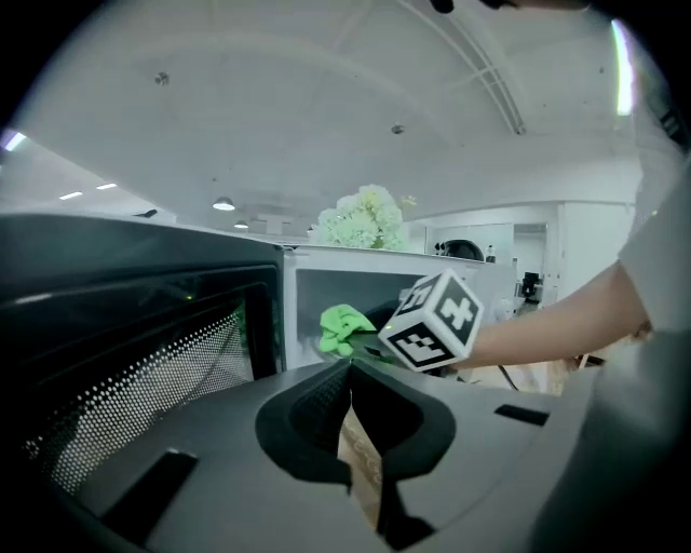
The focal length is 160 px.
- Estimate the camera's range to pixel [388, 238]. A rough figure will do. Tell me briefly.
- In camera coordinates, pixel [388, 238] has a depth of 26 cm.
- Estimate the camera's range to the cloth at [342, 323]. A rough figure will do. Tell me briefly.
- In camera coordinates, the cloth at [342, 323] has a depth of 27 cm.
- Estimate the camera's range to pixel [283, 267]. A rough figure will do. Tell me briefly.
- In camera coordinates, pixel [283, 267] has a depth of 19 cm.
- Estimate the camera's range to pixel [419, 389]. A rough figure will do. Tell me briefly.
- In camera coordinates, pixel [419, 389] has a depth of 6 cm.
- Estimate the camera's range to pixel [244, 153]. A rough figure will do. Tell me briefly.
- In camera coordinates, pixel [244, 153] has a depth of 257 cm.
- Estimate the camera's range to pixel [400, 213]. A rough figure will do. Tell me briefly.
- In camera coordinates, pixel [400, 213] has a depth of 25 cm.
